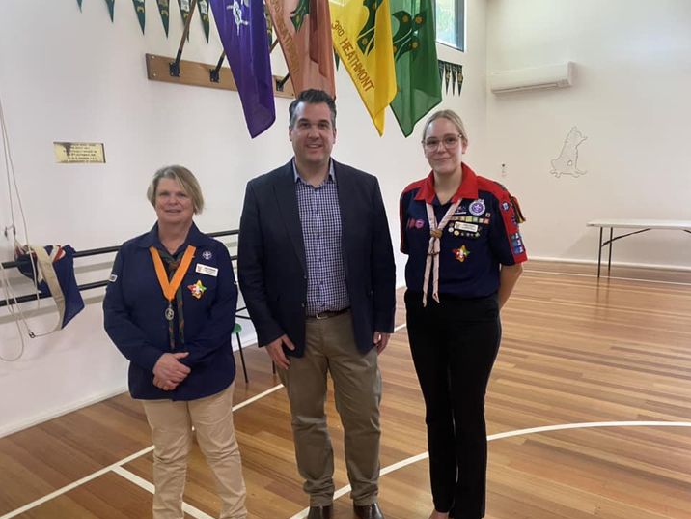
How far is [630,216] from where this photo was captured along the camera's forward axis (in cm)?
724

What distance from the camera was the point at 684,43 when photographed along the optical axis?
21.6 ft

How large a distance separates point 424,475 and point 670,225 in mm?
5244

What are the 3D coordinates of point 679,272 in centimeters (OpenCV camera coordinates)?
(434, 16, 680)

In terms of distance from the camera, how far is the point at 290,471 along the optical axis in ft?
8.25

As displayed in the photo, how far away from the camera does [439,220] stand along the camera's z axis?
5.82 feet

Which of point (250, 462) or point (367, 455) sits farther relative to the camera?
point (250, 462)

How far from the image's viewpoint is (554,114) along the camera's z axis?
7641mm

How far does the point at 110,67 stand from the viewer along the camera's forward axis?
3455mm

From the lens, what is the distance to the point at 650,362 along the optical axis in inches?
147

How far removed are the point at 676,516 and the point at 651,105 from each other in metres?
6.27

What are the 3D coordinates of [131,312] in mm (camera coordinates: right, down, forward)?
(-752, 187, 1846)

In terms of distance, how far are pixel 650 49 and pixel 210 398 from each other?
290 inches

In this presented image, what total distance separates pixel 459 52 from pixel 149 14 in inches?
201

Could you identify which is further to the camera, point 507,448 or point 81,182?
point 81,182

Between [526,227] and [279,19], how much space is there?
5872 millimetres

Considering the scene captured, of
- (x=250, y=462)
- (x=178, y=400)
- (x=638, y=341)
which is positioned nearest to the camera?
(x=178, y=400)

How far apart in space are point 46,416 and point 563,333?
3882 millimetres

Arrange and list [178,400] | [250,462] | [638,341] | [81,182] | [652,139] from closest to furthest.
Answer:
1. [178,400]
2. [250,462]
3. [81,182]
4. [638,341]
5. [652,139]

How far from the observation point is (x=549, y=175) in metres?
7.84

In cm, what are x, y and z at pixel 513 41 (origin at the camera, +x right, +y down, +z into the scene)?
(254, -329, 792)

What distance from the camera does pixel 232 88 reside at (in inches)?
167
